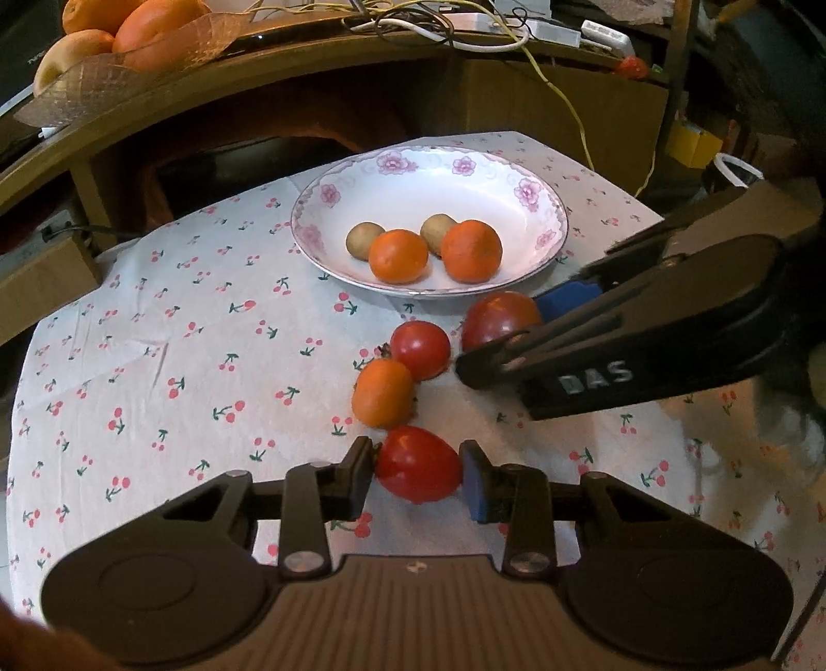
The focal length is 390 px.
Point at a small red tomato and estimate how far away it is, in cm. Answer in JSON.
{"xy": [417, 471], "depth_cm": 13.9}
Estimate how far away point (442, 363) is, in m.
0.184
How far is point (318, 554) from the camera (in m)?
0.063
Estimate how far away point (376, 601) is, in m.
0.049
